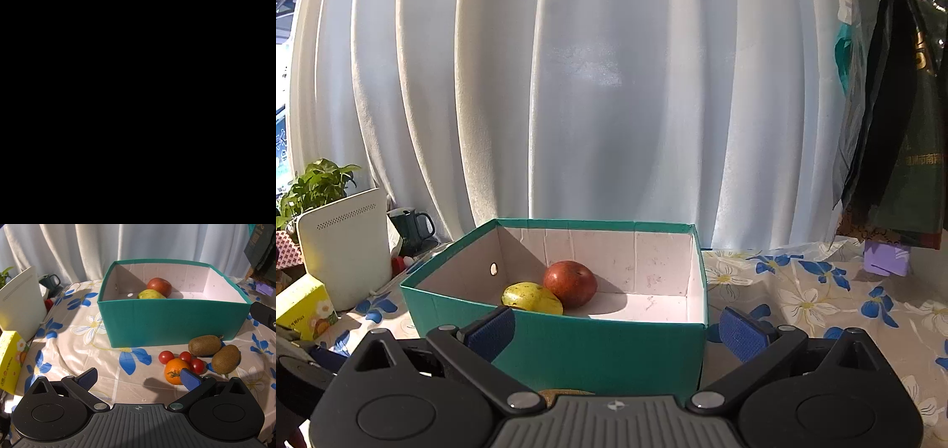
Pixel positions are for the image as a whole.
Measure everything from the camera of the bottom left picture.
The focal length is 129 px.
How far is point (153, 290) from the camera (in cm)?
27.6
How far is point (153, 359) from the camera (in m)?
0.23
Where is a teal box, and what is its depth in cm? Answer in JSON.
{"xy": [172, 320], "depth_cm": 19.5}
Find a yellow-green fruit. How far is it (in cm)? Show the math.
Location: (150, 295)
Edge pixels: (138, 294), (161, 294)
Size in the image = 161 - 138 = 23 px
Physical size ~ 5.1 cm
Depth = focal length * physical size / size in the image = 129 * 5.1 / 23 = 28.6 cm
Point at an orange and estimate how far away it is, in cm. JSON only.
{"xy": [175, 371], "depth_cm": 17.8}
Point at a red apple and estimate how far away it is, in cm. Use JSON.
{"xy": [159, 286], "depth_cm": 30.4}
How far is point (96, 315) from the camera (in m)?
0.31
